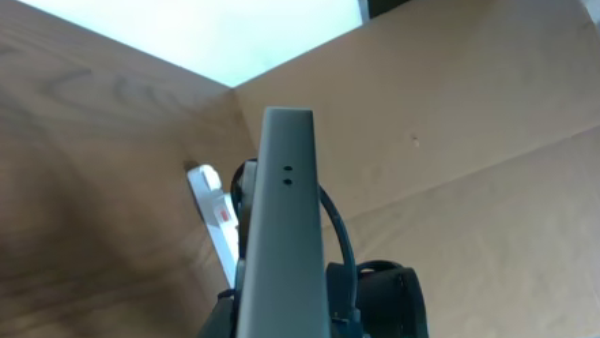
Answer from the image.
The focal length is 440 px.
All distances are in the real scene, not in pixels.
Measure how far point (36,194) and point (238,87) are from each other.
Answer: My estimate is 77.1 centimetres.
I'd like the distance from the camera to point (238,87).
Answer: 111.2 centimetres from the camera.
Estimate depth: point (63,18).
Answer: 52.6 centimetres from the camera.
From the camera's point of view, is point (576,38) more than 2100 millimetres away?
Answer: No.
